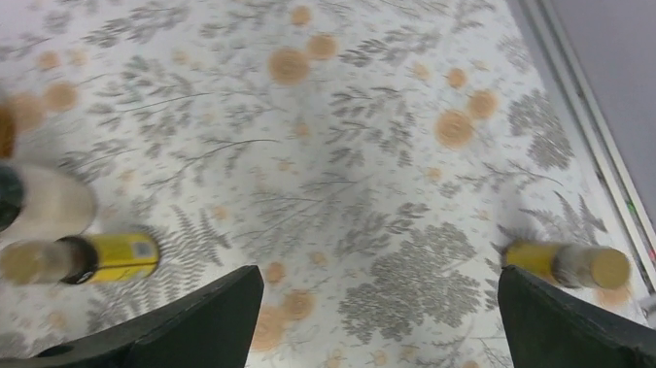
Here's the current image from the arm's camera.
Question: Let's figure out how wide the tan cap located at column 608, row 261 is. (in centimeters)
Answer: About 2.7 cm.

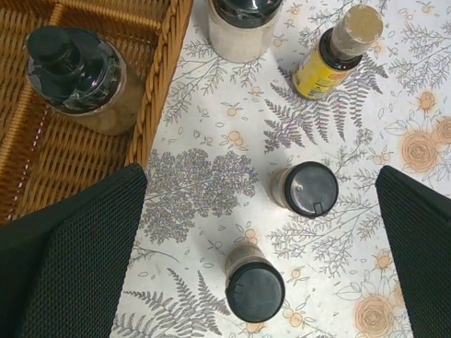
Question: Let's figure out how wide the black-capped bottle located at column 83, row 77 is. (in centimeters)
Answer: About 5.9 cm.

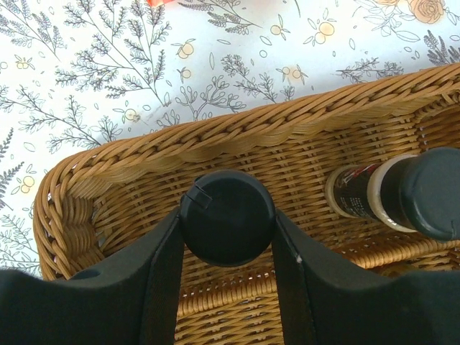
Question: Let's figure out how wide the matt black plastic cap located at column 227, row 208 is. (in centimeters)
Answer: About 3.8 cm.

